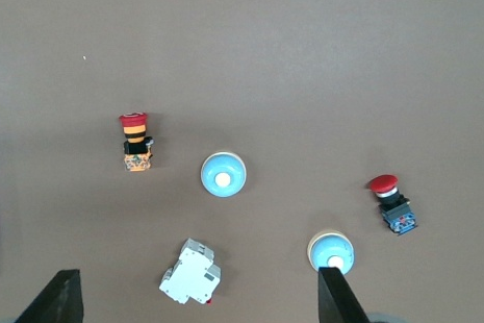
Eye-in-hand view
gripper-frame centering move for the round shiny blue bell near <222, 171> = right by 1 cm / down by 4 cm
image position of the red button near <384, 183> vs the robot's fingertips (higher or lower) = higher
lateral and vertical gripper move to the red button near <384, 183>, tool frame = right by 23 cm / down by 6 cm
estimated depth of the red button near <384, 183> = 55 cm
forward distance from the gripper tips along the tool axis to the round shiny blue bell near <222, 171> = 38 cm
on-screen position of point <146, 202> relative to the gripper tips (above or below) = above
